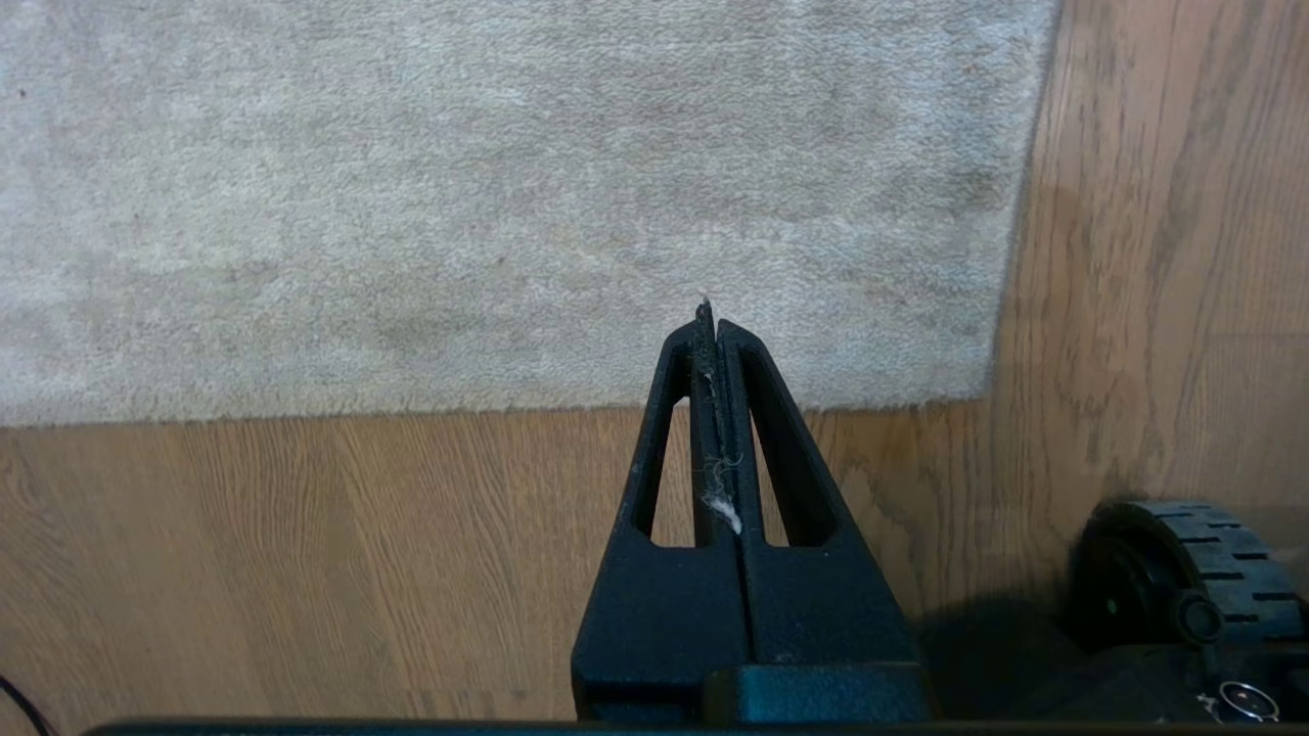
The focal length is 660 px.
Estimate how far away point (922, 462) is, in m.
0.509
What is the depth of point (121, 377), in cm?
50.7
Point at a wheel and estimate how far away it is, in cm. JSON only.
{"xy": [1161, 550], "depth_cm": 44.5}
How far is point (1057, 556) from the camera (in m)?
0.536
